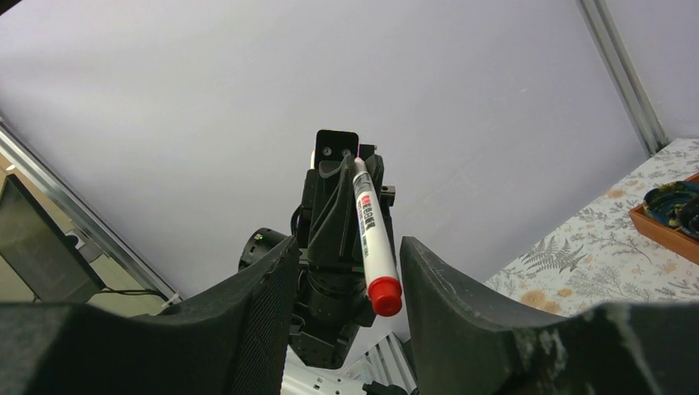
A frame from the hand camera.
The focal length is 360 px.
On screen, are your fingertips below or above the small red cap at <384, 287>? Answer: Above
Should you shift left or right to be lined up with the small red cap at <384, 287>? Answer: Right
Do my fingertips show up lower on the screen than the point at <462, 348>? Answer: No
